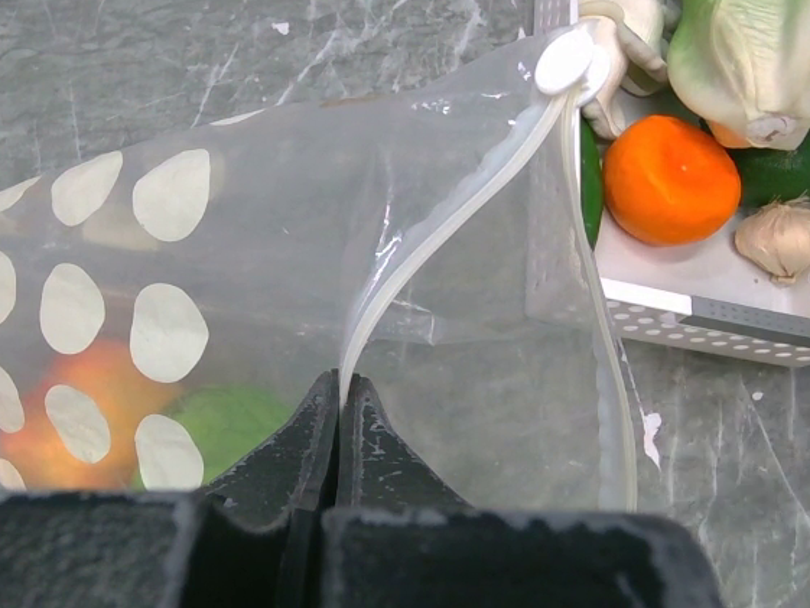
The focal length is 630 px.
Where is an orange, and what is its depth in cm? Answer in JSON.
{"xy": [672, 187], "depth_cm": 36.9}
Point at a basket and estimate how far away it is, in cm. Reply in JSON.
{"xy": [693, 299], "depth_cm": 31.1}
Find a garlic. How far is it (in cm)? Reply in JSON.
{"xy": [783, 237], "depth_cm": 39.0}
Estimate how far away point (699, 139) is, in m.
0.38
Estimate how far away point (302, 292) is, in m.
0.16
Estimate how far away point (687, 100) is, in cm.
36.2
